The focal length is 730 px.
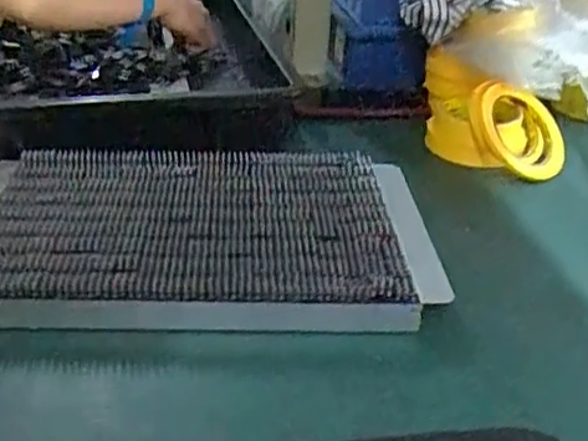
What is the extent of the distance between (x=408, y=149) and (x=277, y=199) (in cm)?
25.4

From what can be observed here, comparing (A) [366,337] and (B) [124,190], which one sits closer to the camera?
(A) [366,337]

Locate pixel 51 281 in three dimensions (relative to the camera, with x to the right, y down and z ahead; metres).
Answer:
(-0.171, 0.043, 0.502)

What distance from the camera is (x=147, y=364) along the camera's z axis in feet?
1.597

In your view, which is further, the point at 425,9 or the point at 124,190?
the point at 425,9

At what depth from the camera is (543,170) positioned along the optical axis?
2.527 feet

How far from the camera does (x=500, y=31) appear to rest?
79.9 cm

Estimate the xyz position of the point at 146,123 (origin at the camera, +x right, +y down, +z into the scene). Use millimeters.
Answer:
(-146, -95, 706)

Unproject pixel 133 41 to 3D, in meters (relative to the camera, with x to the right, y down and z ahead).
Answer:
(-0.210, -0.234, 0.938)

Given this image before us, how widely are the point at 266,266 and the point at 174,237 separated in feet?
0.253

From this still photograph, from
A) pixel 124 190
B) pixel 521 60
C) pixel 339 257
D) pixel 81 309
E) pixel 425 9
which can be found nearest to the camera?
pixel 81 309

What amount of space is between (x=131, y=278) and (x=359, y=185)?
0.240 m

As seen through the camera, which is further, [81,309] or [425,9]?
[425,9]

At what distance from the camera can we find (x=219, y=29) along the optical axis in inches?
38.43

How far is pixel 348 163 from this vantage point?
2.273ft

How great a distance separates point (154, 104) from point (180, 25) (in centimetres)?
31.3

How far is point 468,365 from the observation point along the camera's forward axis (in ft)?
1.618

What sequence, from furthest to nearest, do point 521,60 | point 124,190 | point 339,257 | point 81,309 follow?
point 521,60, point 124,190, point 339,257, point 81,309

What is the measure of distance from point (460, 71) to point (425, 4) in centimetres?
8.6

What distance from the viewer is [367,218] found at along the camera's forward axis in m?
0.603

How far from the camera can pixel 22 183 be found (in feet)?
2.068

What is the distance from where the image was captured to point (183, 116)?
2.357 feet

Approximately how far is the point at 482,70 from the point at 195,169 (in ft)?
1.139
